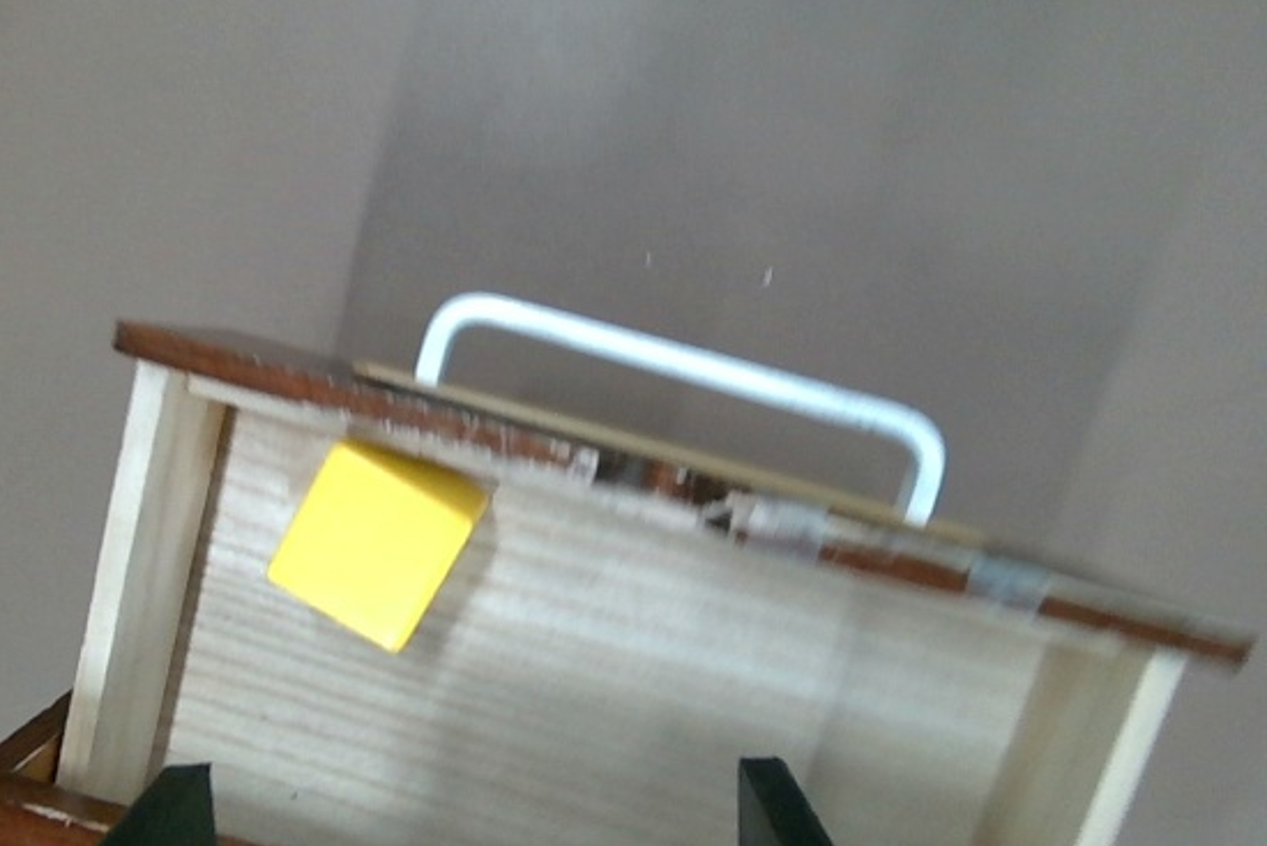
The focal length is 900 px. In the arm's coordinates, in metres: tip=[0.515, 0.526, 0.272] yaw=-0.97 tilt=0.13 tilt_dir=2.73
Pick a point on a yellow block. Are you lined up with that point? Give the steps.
Yellow block: pixel (378, 531)
Going straight down, the gripper lands at: (549, 541)
Offset right in the picture ≈ -0.046 m
Offset up in the picture ≈ 0.017 m
Picture right, in the arm's axes = (cos(yaw), sin(yaw)) = (cos(-0.97), sin(-0.97)) = (0.565, -0.825)
Picture up, in the arm's axes = (-sin(yaw), cos(yaw)) = (0.825, 0.565)
Move = offset right × picture right + offset up × picture up = -0.046 × (0.565, -0.825) + 0.017 × (0.825, 0.565) = (-0.012, 0.048) m
Goal = tip + move = (0.515, 0.526) + (-0.012, 0.048) = (0.503, 0.574) m
Distance to move = √((-0.012)² + 0.048²) = 0.049 m
Lined up (within 0.02 m)? 0.049 ≥ 0.02, so no
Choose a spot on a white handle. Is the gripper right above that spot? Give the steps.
White handle: pixel (818, 402)
Going straight down, the gripper lands at: (549, 541)
Offset right in the picture ≈ 0.087 m
Offset up in the picture ≈ 0.052 m
Picture right, in the arm's axes = (cos(yaw), sin(yaw)) = (cos(-0.97), sin(-0.97)) = (0.565, -0.825)
Picture up, in the arm's axes = (-sin(yaw), cos(yaw)) = (0.825, 0.565)
Move = offset right × picture right + offset up × picture up = 0.087 × (0.565, -0.825) + 0.052 × (0.825, 0.565) = (0.092, -0.042) m
Goal = tip + move = (0.515, 0.526) + (0.092, -0.042) = (0.607, 0.484) m
Distance to move = √(0.092² + (-0.042)²) = 0.101 m
Lined up (within 0.02 m)? 0.101 ≥ 0.02, so no
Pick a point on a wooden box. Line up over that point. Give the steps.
Wooden box: pixel (655, 612)
Going straight down, the gripper lands at: (549, 541)
Offset right in the picture ≈ 0.038 m
Offset up in the picture ≈ -0.026 m
Picture right, in the arm's axes = (cos(yaw), sin(yaw)) = (cos(-0.97), sin(-0.97)) = (0.565, -0.825)
Picture up, in the arm's axes = (-sin(yaw), cos(yaw)) = (0.825, 0.565)
Move = offset right × picture right + offset up × picture up = 0.038 × (0.565, -0.825) + (-0.026) × (0.825, 0.565) = (0.000, -0.046) m
Goal = tip + move = (0.515, 0.526) + (0.000, -0.046) = (0.515, 0.480) m
Distance to move = √(0.000² + (-0.046)²) = 0.046 m
Lined up to begin with (within 0.02 m)? 0.046 ≥ 0.02, so no
